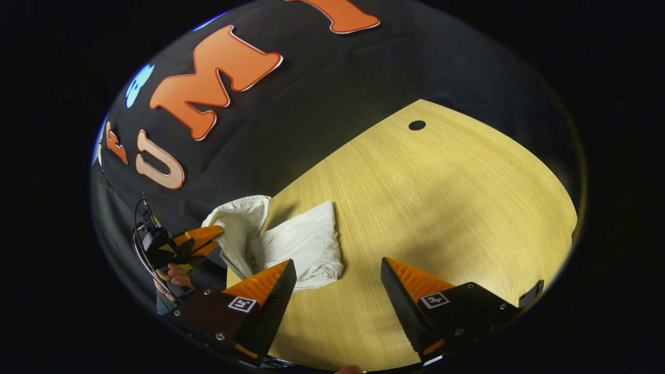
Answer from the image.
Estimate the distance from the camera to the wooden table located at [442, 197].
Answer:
10.5 inches
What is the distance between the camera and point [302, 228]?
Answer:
16.6 inches
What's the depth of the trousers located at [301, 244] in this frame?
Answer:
14.8 inches
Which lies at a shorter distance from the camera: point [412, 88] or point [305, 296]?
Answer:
Point [305, 296]
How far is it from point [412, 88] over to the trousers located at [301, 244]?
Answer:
26.2 inches
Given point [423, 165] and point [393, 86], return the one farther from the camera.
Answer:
Point [393, 86]
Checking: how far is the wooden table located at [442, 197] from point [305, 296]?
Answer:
14.7 inches
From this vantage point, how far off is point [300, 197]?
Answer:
21.7 inches
